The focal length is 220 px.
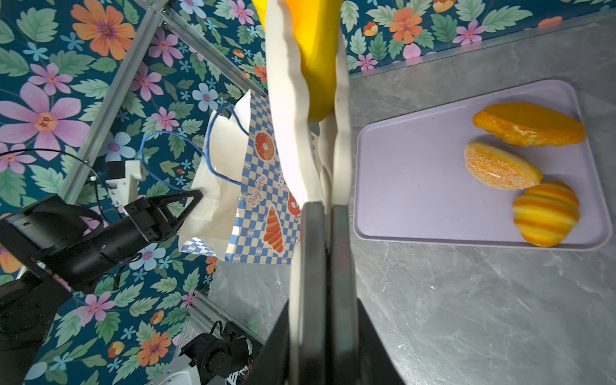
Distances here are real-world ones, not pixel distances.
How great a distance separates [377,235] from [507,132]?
0.280m

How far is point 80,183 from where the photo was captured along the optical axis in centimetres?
50.2

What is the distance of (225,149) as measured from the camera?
1.459 feet

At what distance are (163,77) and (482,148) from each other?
833 millimetres

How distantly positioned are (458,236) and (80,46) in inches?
35.87

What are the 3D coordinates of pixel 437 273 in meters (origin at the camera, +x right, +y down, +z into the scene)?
(0.205, 0.147, 0.389)

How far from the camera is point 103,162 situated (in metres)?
0.557

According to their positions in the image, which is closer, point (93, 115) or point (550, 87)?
point (550, 87)

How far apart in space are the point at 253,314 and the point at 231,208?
30.5cm

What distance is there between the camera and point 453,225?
15.53 inches

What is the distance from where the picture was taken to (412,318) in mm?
389

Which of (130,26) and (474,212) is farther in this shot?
(130,26)

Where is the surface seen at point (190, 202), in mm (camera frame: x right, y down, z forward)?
(-247, 30, 402)

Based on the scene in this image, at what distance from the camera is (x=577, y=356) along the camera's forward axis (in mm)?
280

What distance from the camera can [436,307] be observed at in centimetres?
37.5

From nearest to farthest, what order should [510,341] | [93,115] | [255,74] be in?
[510,341], [93,115], [255,74]

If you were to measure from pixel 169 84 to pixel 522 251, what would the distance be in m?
0.930

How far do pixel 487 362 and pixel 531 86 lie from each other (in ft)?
1.448

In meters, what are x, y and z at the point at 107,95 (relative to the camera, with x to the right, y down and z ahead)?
(-0.539, -0.211, 0.538)

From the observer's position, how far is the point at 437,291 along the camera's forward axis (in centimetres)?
38.0

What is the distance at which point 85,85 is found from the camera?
0.518 metres

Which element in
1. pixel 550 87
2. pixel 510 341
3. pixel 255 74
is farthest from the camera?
pixel 255 74

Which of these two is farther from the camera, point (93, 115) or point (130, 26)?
point (130, 26)
